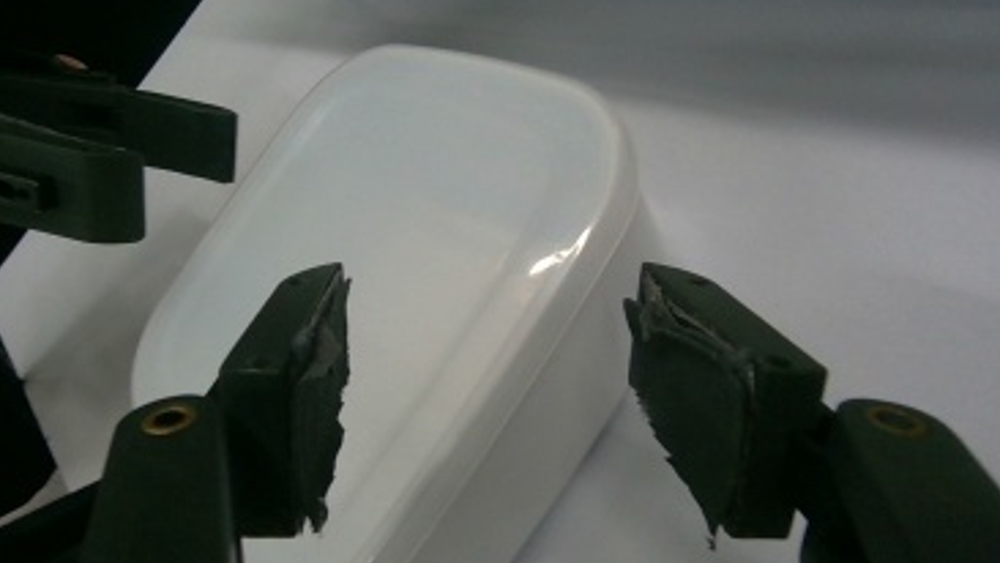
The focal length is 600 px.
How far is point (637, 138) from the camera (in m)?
0.188
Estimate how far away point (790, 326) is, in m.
0.142
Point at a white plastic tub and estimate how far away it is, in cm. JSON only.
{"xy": [443, 173], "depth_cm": 13.2}
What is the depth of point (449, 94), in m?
0.143
